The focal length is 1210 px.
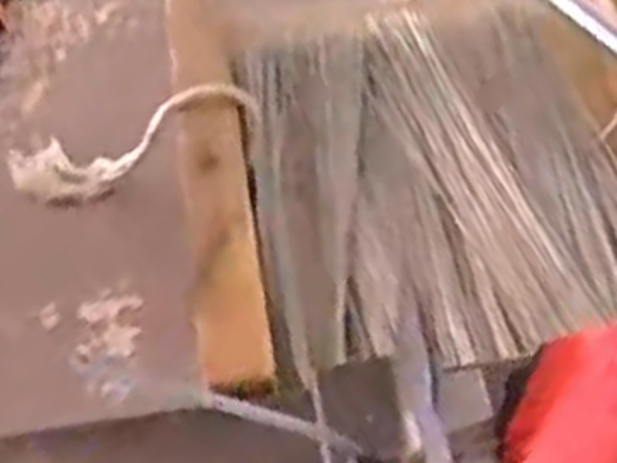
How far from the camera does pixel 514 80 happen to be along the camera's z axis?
2.172 ft

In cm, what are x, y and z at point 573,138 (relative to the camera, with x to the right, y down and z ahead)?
(14.4, -5.1, 64.8)

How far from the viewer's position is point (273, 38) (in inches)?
26.83

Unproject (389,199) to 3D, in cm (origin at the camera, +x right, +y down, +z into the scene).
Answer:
(4.1, -1.7, 62.5)

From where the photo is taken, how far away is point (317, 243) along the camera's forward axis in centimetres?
60.4

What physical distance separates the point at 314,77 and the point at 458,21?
9.9 cm

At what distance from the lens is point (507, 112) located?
647 millimetres

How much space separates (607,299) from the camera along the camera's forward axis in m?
0.583

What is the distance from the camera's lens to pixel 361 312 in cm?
58.8

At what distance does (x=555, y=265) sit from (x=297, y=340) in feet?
0.437

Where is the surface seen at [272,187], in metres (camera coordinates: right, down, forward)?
(-0.018, -0.023, 0.625)

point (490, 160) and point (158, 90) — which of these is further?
point (158, 90)

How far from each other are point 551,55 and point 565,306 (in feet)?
0.558

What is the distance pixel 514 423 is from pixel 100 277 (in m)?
0.263

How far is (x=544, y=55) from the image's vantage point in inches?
26.75

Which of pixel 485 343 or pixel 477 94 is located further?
pixel 477 94

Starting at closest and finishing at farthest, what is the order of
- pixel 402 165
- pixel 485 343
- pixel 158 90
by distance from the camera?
pixel 485 343 < pixel 402 165 < pixel 158 90

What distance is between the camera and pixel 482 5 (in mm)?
720

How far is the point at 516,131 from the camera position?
64.0cm

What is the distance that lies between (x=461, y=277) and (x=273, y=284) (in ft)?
0.304

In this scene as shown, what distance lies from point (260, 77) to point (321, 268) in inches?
5.03

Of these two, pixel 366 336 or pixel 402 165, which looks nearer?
pixel 366 336

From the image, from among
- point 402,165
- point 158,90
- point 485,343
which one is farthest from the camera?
point 158,90
